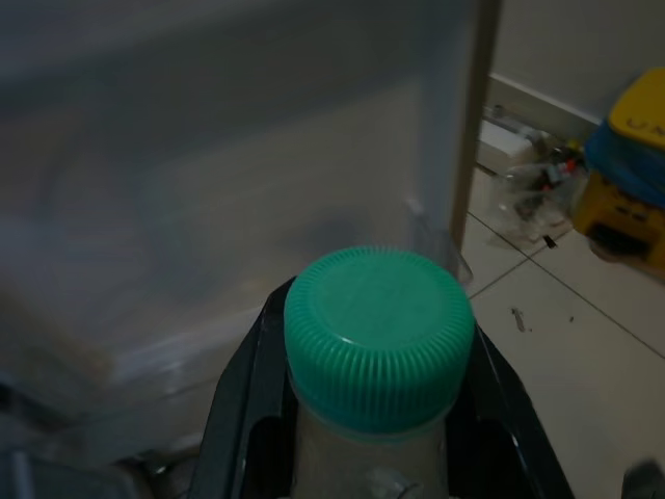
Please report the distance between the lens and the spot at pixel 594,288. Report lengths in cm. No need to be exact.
Approximately 89cm.

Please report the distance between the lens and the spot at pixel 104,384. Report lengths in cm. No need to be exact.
Approximately 44cm.

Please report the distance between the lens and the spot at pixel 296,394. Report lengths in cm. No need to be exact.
Approximately 7cm.

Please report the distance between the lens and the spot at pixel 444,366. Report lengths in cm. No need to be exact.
Approximately 6cm.

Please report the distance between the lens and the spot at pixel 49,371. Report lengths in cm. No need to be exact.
Approximately 39cm.

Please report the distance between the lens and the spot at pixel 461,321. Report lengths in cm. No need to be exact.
Approximately 7cm.

